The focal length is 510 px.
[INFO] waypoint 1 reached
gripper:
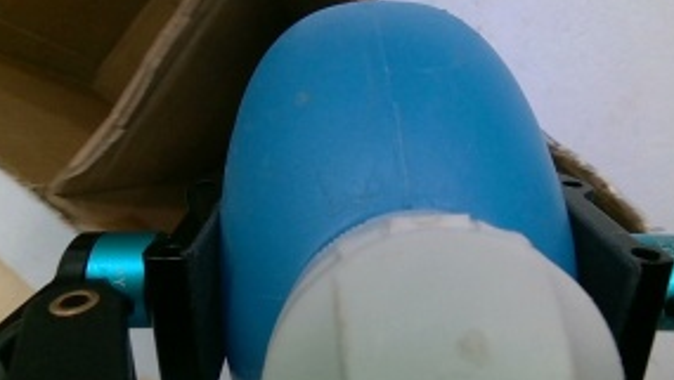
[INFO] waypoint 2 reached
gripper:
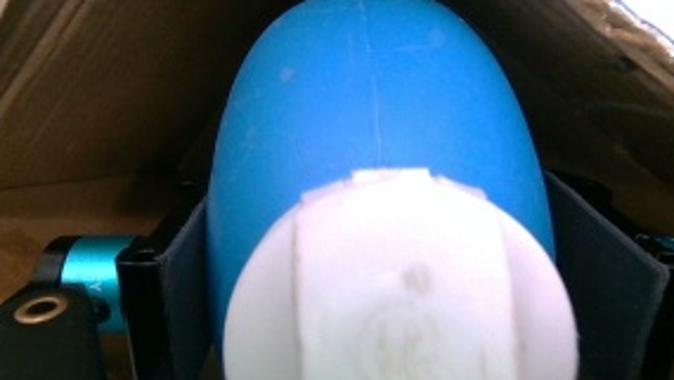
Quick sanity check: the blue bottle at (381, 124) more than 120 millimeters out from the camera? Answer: nope
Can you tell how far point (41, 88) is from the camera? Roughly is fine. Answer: approximately 105 millimeters
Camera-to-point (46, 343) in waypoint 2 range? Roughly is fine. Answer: approximately 61 millimeters
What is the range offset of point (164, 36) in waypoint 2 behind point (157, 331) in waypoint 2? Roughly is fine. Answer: approximately 60 millimeters
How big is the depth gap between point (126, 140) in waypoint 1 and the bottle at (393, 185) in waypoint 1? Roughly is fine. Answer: approximately 82 millimeters
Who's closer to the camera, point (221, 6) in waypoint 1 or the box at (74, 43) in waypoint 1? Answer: point (221, 6) in waypoint 1
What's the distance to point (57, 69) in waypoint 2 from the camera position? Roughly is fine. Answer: approximately 106 millimeters
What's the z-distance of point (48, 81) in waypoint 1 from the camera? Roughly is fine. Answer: approximately 252 millimeters
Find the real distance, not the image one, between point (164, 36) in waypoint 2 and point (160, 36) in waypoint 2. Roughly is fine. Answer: approximately 3 millimeters
